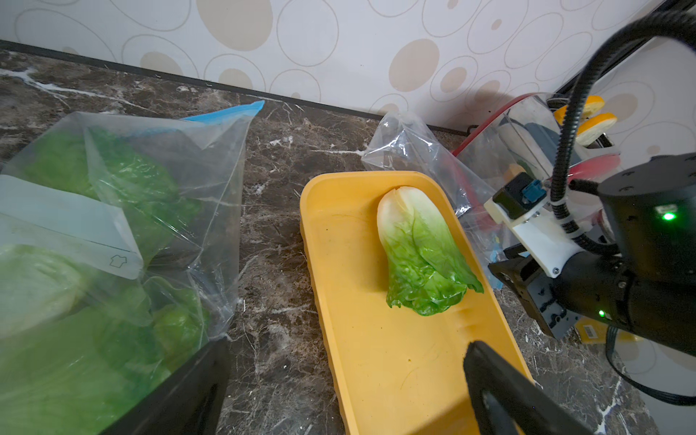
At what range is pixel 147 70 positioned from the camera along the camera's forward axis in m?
0.390

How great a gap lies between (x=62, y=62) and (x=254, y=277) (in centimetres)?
38.1

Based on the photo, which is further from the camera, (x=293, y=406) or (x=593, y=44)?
(x=593, y=44)

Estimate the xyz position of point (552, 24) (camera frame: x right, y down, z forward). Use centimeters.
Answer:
(40.8, -35.3, 47.7)

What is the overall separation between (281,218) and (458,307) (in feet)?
0.986

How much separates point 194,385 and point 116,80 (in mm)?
455

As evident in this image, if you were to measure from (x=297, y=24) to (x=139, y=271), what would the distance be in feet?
1.311

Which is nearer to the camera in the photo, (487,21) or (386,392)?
(386,392)

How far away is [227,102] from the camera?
0.405 metres

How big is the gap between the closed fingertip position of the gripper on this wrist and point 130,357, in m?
0.148

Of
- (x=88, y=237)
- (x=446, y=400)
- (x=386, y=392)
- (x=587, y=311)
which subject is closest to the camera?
(x=88, y=237)

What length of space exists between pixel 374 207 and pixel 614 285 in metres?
0.282

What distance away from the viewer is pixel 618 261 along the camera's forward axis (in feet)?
0.659

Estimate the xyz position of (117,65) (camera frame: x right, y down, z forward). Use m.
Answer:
(-0.345, -0.216, 0.368)

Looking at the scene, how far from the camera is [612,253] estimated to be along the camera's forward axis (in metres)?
0.211

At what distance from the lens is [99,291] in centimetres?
18.3

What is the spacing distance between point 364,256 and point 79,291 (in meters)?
0.298

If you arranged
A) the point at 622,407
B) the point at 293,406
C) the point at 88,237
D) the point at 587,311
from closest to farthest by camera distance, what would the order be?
the point at 88,237 < the point at 587,311 < the point at 293,406 < the point at 622,407

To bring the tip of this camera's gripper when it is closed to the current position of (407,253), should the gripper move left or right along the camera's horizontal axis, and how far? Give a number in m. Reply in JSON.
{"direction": "right", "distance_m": 0.079}

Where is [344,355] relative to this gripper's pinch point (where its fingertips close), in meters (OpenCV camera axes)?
(-0.001, 0.109, 0.204)

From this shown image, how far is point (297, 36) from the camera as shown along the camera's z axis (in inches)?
16.16

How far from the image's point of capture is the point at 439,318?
37.3 cm

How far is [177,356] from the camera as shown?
166mm

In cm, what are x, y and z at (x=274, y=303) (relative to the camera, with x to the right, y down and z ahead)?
(-8.6, 10.0, 30.1)

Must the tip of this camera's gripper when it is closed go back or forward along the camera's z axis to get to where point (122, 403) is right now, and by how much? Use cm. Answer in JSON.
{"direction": "forward", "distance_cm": 4.9}

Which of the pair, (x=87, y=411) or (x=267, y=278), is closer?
(x=87, y=411)

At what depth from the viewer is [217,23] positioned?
0.372m
